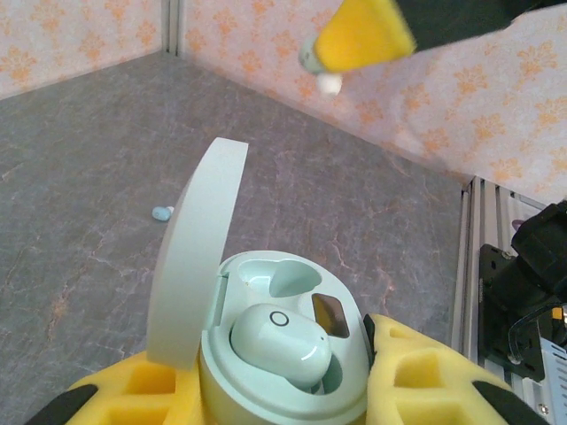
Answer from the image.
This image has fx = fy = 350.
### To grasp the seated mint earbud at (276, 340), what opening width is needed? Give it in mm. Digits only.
13

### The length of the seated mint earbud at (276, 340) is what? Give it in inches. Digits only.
0.8

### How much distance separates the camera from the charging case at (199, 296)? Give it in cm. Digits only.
5.9

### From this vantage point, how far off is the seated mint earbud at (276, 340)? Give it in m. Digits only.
0.068

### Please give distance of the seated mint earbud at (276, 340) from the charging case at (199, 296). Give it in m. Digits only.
0.019

